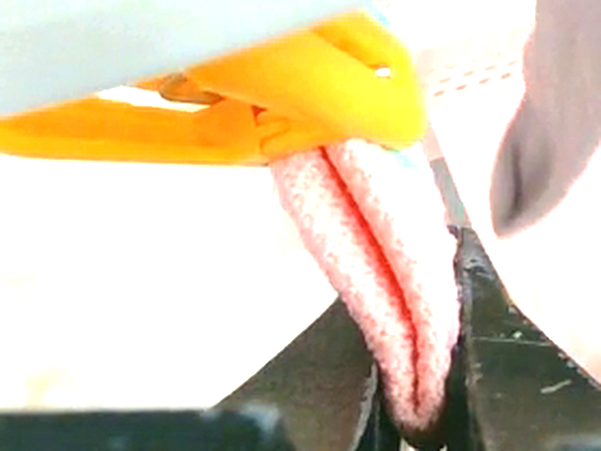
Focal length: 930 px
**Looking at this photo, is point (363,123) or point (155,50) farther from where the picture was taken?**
Point (363,123)

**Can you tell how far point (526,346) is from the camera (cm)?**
9.5 cm

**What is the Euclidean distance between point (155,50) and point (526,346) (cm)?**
5.0 cm

